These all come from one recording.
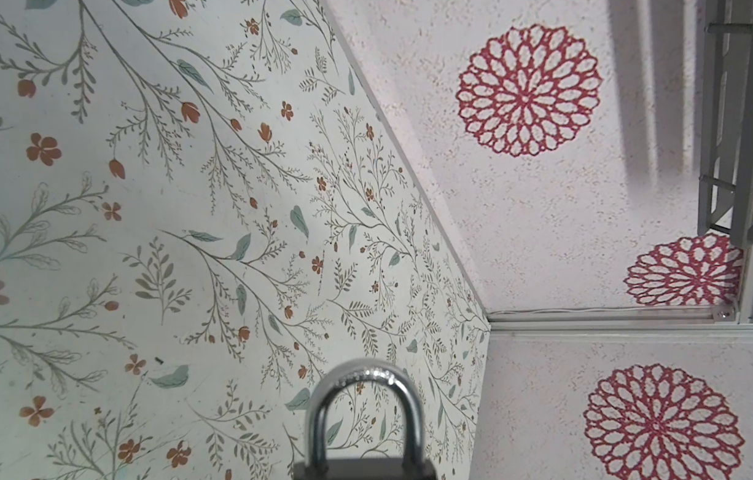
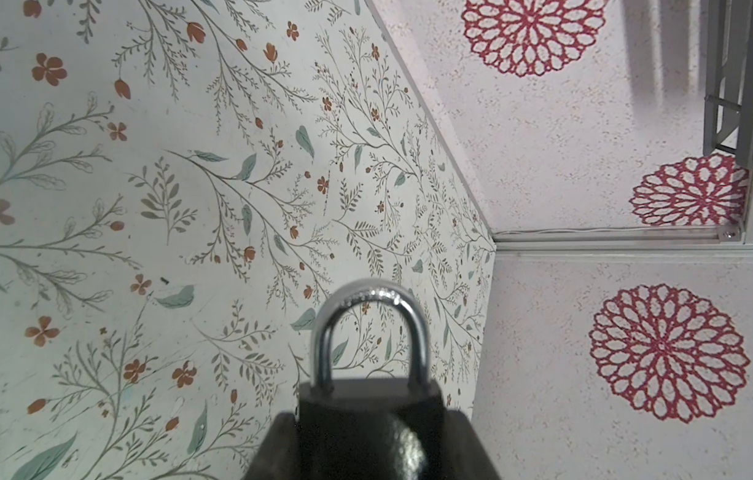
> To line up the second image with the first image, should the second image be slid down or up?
down
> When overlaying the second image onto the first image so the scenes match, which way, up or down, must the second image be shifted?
down
